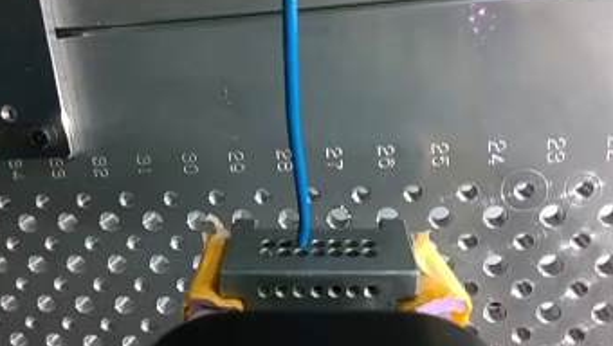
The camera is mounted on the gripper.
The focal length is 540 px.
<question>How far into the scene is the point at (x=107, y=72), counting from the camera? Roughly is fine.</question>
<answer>22 cm.</answer>
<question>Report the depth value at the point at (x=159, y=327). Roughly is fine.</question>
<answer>25 cm.</answer>
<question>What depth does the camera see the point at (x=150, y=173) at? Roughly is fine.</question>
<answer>23 cm.</answer>
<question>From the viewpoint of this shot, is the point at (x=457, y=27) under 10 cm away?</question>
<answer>No.</answer>
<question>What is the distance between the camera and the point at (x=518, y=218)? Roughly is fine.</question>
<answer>20 cm.</answer>
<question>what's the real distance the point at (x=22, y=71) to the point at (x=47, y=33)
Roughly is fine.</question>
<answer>2 cm.</answer>
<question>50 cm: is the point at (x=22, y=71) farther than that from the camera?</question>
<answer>No.</answer>
